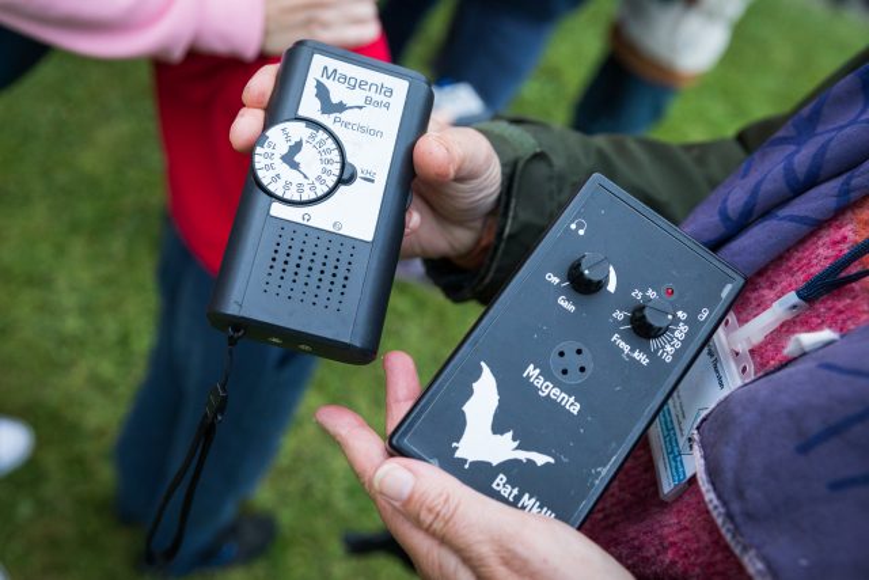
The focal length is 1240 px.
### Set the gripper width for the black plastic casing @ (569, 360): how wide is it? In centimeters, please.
approximately 7.6 cm

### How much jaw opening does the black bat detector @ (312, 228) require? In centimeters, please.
approximately 6.5 cm

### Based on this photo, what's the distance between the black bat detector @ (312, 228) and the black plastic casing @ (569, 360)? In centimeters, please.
approximately 11.5 cm

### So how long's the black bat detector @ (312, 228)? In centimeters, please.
approximately 22.1 cm

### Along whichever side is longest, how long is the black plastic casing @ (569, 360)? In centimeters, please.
approximately 13.6 cm

